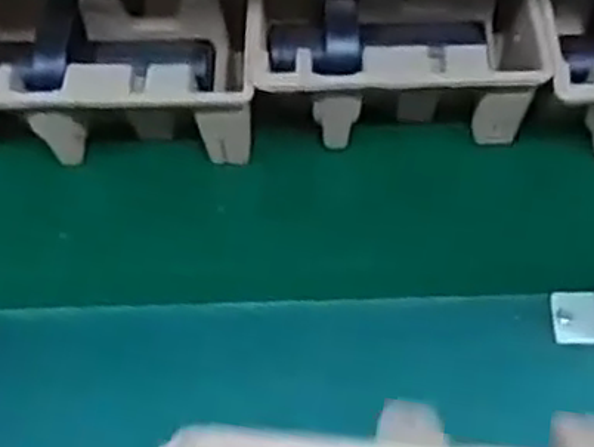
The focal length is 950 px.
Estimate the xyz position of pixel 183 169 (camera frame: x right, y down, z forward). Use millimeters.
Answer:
(-101, -49, 860)

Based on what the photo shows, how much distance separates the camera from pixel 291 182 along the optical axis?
2.902 ft

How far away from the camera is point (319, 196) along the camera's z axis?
0.894 metres

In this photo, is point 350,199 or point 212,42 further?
point 350,199

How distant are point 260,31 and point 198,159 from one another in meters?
0.177

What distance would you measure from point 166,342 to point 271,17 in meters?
0.265

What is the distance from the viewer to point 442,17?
0.760 m

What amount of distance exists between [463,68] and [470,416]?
15.10 inches

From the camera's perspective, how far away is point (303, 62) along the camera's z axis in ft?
2.287

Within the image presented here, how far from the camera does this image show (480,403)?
0.916 m

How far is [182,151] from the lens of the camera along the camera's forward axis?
0.841 m

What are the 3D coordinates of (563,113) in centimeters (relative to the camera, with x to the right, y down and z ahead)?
(22.1, -9.1, 77.1)

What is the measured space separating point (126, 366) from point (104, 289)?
0.814ft

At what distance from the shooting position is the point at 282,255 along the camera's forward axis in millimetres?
940

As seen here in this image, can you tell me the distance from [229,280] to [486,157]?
288 millimetres

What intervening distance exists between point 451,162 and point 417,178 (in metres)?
0.038

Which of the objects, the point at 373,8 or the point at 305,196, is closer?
the point at 373,8

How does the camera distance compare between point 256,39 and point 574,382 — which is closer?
point 256,39

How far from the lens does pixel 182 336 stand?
689 millimetres

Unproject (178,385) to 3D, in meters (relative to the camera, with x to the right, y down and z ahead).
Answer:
(-0.086, 0.117, 0.700)

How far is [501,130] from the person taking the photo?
29.74 inches
